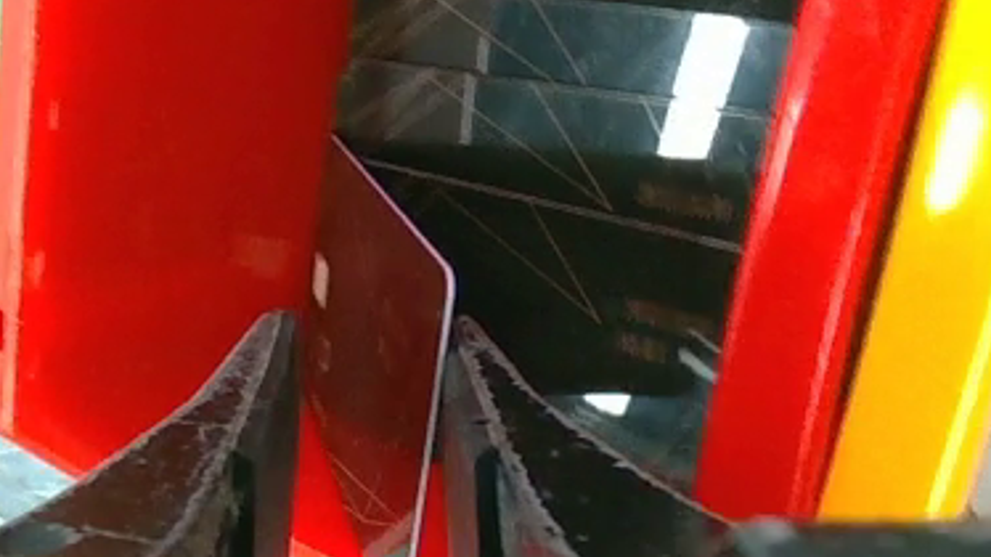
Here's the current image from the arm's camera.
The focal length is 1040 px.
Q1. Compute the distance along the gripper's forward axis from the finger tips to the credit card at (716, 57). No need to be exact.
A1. ~4 cm

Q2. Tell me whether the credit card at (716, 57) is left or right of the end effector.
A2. Right

